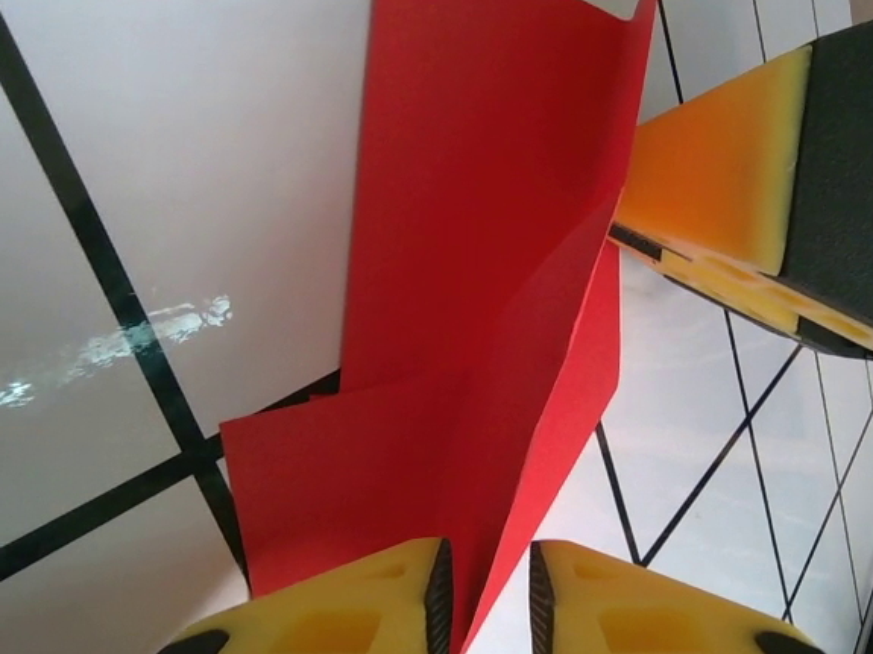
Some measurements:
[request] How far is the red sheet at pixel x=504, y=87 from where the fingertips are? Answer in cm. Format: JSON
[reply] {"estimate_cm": 10.8}
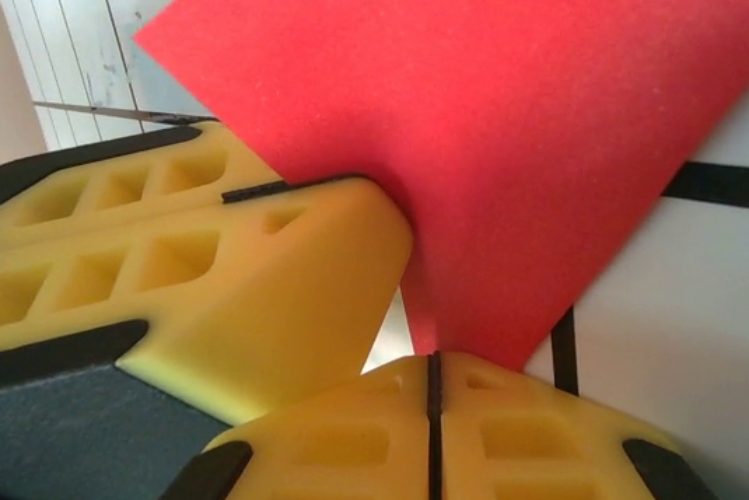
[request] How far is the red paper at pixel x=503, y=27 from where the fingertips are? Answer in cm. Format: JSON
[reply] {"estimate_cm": 6.2}
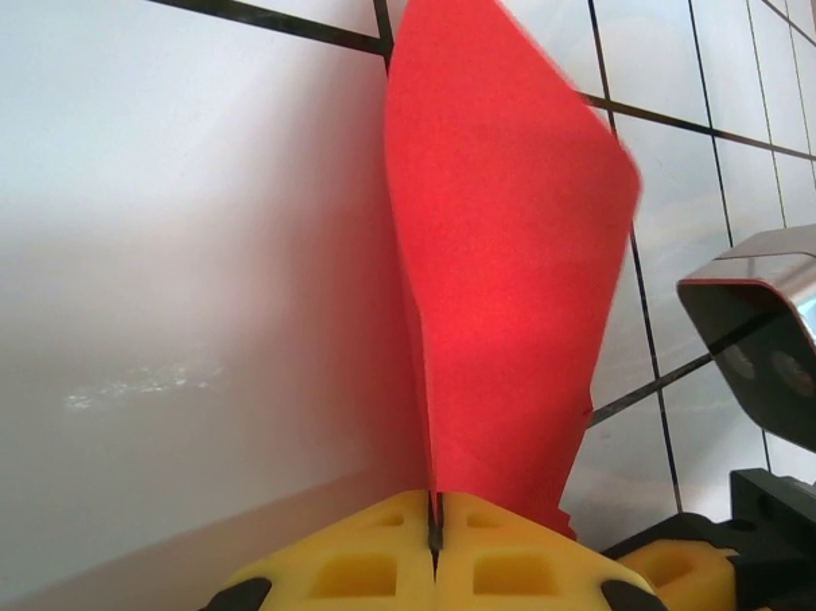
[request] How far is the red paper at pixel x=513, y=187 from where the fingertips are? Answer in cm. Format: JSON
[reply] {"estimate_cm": 8.0}
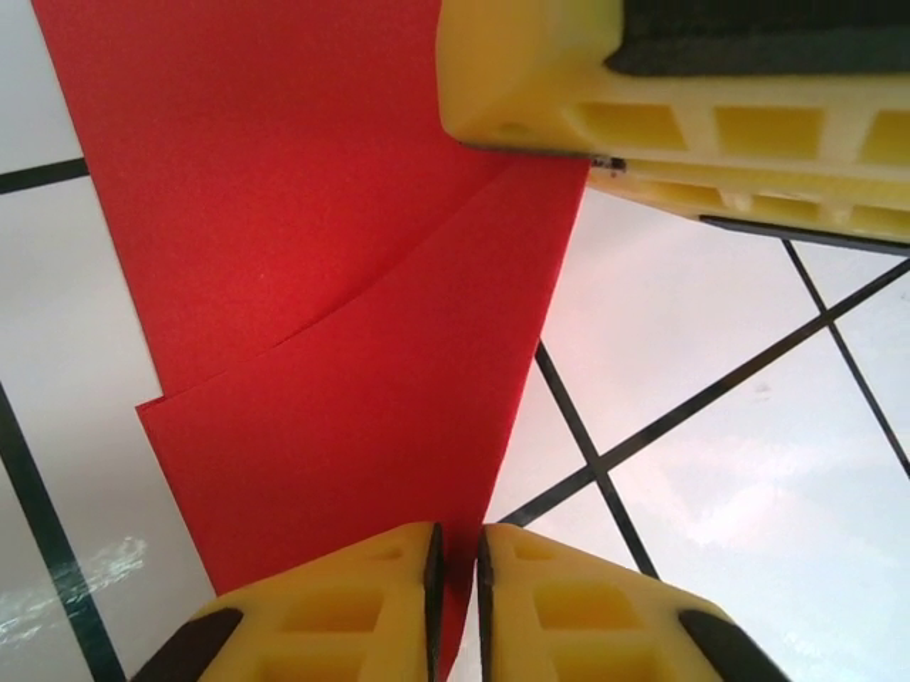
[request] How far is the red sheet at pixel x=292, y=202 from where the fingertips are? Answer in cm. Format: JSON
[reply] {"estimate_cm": 7.4}
